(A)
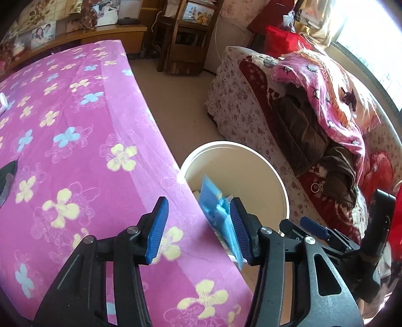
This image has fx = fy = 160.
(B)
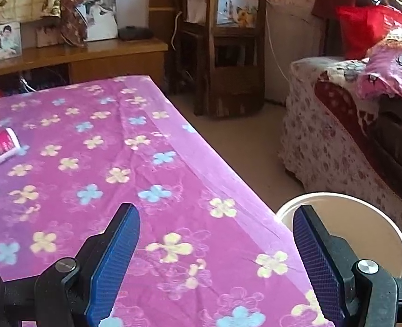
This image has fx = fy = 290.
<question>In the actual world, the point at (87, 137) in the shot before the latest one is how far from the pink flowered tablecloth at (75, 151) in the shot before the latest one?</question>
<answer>Around 1.0 inches</answer>
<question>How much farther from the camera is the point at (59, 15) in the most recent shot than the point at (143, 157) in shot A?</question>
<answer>40.2 inches</answer>
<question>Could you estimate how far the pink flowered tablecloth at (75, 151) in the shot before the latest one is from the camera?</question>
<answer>Around 5.8 inches</answer>
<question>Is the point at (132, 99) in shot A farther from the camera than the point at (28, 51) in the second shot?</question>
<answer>No</answer>
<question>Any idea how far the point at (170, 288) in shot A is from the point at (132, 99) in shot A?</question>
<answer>Around 10.6 inches</answer>
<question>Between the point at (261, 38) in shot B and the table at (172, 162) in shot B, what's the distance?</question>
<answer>Around 53.4 inches</answer>
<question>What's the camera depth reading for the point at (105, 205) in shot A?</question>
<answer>Around 5.2 inches</answer>
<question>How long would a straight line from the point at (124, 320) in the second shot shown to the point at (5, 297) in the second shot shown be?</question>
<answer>Around 8.2 inches</answer>
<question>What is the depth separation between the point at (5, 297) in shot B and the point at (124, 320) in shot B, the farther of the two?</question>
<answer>Around 7.0 inches</answer>
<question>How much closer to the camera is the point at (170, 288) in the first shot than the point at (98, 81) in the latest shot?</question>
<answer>27.1 inches</answer>
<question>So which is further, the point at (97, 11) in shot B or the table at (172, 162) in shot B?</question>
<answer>The point at (97, 11) in shot B</answer>
